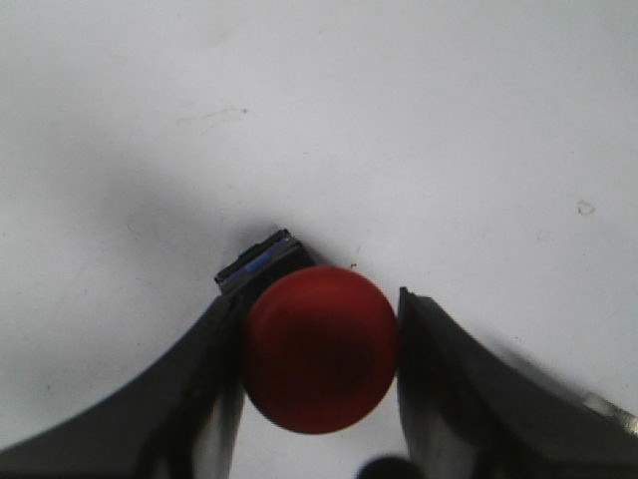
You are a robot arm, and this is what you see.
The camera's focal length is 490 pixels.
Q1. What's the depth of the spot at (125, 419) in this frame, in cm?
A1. I'd estimate 6.9 cm.

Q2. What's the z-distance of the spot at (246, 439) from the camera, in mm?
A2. 183 mm.

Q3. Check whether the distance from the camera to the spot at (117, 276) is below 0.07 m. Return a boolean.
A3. false

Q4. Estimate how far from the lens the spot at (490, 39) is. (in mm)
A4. 197 mm from the camera.

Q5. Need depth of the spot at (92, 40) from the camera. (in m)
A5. Approximately 0.163 m.

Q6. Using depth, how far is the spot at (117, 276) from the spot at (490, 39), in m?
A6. They're about 0.168 m apart.

